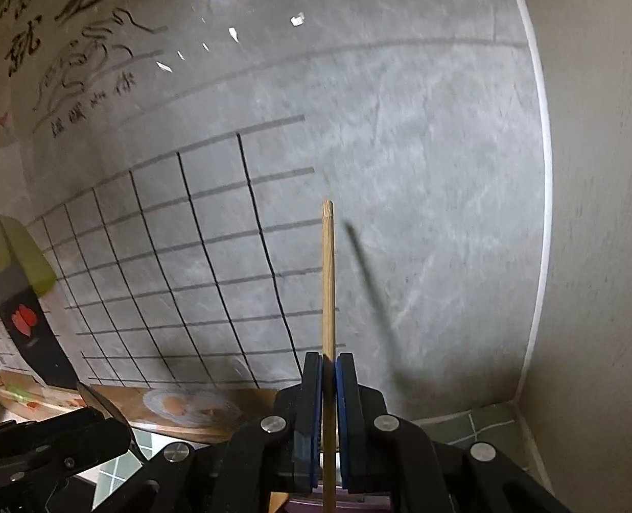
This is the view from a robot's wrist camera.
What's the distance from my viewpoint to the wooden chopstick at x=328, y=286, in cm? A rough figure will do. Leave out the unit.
14

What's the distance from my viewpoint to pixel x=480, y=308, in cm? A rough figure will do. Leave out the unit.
19

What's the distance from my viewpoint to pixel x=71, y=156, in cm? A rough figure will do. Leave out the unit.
18

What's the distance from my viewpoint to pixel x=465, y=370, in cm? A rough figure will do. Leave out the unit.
22

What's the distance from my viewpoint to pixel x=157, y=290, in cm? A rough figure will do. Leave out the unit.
21

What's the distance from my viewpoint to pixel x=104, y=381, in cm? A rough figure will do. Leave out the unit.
27

